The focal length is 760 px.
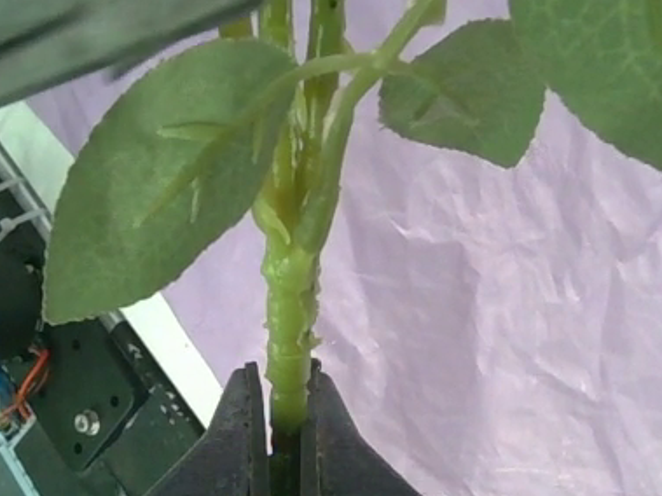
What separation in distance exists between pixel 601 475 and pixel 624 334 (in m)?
0.053

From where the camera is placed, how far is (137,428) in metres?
0.385

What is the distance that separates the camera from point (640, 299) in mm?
274

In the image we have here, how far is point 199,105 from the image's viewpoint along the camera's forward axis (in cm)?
7.8

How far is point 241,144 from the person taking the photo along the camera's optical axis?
0.265 ft

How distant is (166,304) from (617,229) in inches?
8.59

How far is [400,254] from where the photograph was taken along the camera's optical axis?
12.25 inches

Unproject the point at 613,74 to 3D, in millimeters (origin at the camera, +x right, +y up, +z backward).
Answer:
(27, 17, -75)

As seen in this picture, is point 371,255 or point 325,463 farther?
point 371,255

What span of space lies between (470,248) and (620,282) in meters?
0.057

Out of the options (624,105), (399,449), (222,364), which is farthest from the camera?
(222,364)

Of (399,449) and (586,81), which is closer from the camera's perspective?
(586,81)

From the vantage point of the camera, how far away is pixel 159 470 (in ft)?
1.241

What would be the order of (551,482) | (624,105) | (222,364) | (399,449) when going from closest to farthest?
(624,105) < (551,482) < (399,449) < (222,364)

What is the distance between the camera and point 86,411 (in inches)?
15.46

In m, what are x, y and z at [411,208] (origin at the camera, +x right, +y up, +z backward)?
(0.032, 0.015, -0.310)

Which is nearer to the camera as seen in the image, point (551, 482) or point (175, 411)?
point (551, 482)

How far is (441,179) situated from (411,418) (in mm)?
98

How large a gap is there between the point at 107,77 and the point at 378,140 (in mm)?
165

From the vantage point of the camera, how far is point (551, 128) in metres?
0.289

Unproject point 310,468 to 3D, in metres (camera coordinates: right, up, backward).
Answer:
(-0.003, -0.028, -0.092)

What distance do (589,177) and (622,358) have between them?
2.65 inches

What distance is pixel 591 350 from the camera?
11.07 inches
